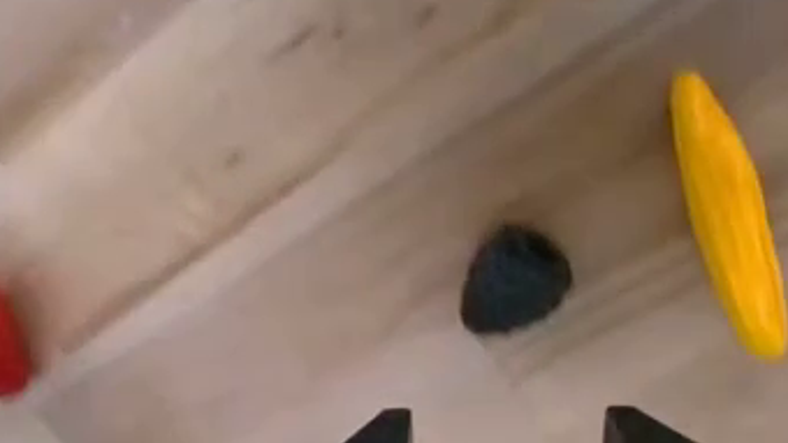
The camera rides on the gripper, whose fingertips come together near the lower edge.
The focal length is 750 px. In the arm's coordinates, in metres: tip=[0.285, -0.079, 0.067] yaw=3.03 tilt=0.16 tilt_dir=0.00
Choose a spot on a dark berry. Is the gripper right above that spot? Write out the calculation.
Dark berry: pixel (515, 279)
Where the gripper would land: (540, 294)
Error right in the image ≈ -0.005 m
Error up in the image ≈ 0.003 m
Image right, in the arm's axes = (cos(yaw), sin(yaw)) = (cos(3.03), sin(3.03)) = (-0.994, 0.111)
Image up, in the arm's axes = (-sin(yaw), cos(yaw)) = (-0.111, -0.994)
Move = error right · image right + error up · image up = -0.005 · (-0.994, 0.111) + 0.003 · (-0.111, -0.994) = (0.005, -0.004) m
Target = tip + move = (0.285, -0.079) + (0.005, -0.004) = (0.290, -0.083) m
Distance to move = √(0.005² + (-0.004)²) = 0.006 m
Lined up (within 0.02 m)? 0.006 < 0.02, so yes
